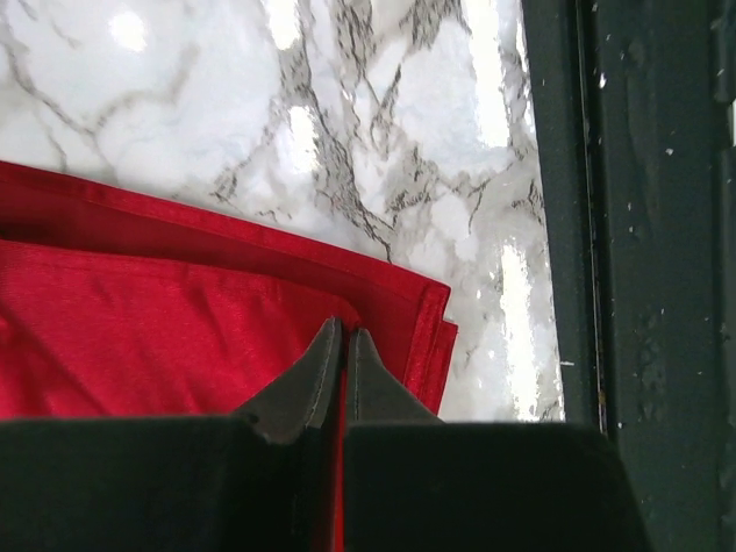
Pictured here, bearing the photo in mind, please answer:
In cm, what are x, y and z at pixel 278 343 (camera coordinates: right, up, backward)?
(-3.6, -2.7, -18.4)

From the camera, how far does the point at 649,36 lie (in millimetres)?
165

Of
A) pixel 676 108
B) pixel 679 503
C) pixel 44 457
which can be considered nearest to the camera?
pixel 44 457

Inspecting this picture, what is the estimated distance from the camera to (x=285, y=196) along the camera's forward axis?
182 millimetres

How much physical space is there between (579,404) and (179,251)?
17.6cm

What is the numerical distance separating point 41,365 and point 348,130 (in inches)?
6.36

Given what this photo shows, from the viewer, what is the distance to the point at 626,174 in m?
0.17

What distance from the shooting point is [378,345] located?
0.597 ft

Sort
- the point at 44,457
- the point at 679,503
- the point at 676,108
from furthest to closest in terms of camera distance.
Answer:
the point at 679,503, the point at 676,108, the point at 44,457

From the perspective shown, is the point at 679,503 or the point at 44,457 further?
the point at 679,503

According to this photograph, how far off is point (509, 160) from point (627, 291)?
7.0 centimetres

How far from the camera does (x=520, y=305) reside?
0.18 metres

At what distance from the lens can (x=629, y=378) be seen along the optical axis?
0.18 meters

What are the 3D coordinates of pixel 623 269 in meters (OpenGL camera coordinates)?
(0.101, 0.003, -0.178)

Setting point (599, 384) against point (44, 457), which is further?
point (599, 384)

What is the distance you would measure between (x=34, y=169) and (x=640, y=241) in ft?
0.80

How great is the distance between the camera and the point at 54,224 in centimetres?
18.5

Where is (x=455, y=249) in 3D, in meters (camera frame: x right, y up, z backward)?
(0.034, 0.011, -0.180)

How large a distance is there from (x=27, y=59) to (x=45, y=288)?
9.1cm

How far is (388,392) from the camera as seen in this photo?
89 millimetres

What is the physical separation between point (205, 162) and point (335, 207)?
0.181ft

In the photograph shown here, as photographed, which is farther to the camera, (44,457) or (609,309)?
(609,309)

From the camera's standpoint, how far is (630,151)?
172 mm
